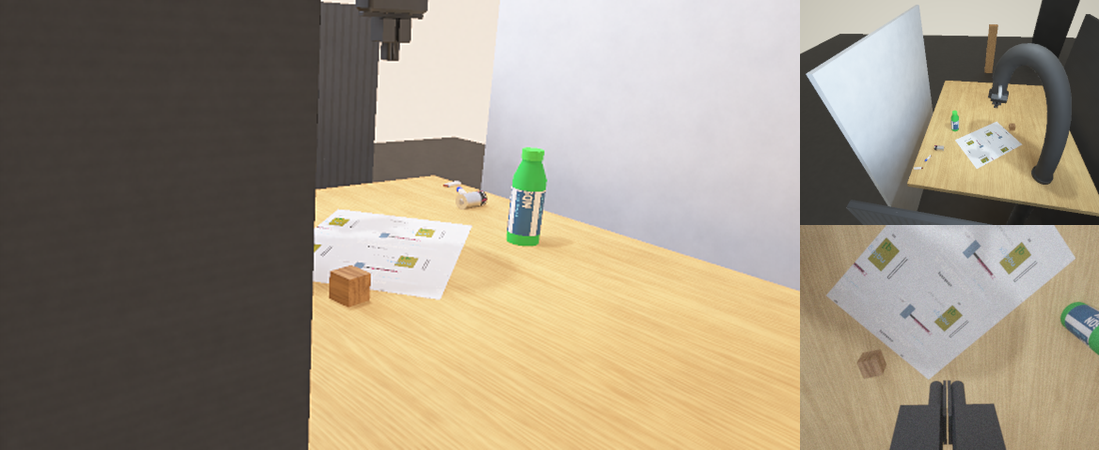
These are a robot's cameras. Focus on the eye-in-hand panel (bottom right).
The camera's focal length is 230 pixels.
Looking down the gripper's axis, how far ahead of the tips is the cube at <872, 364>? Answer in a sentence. Ignoring sideways offset, the cube at <872, 364> is ahead of the fingertips along the gripper's pointing direction by 8.1 inches.
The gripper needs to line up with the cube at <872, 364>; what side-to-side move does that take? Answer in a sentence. To line the gripper up with the cube at <872, 364>, it needs to move 4.5 inches left.
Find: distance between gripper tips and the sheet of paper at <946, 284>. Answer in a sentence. The gap from the gripper tips to the sheet of paper at <946, 284> is around 9.5 inches.
